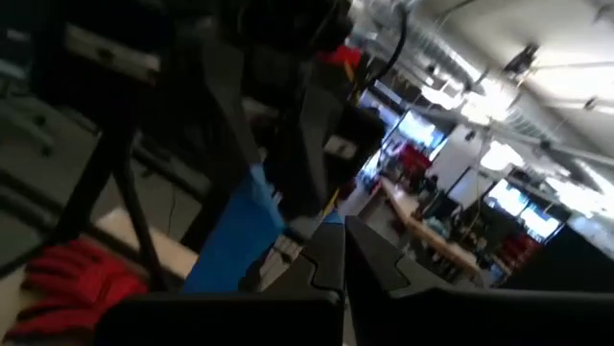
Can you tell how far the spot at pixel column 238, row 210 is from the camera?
Approx. 13.8 cm.
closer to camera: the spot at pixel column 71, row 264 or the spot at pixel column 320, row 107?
The spot at pixel column 320, row 107.
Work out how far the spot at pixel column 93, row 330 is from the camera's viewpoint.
Approx. 49.8 cm.
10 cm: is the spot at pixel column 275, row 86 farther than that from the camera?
Yep.
